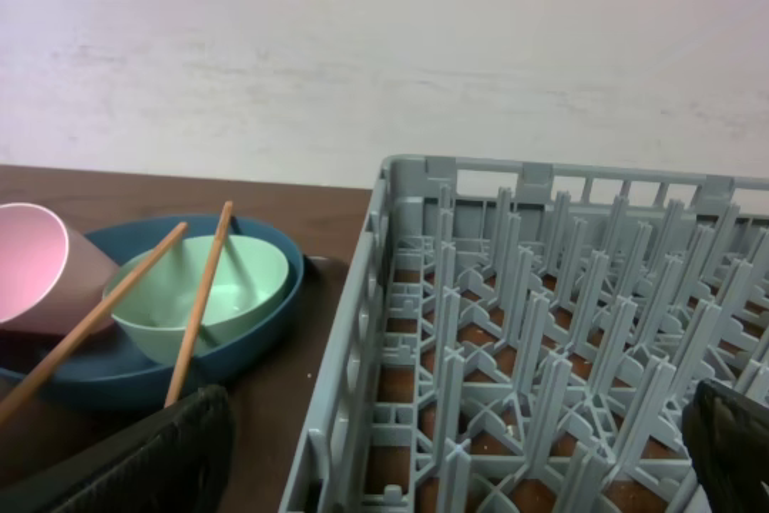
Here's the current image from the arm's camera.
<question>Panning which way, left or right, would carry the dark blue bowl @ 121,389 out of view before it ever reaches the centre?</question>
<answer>right</answer>
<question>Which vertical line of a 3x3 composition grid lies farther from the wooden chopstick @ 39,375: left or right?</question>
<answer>right</answer>
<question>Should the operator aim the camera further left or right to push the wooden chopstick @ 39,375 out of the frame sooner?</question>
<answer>right</answer>
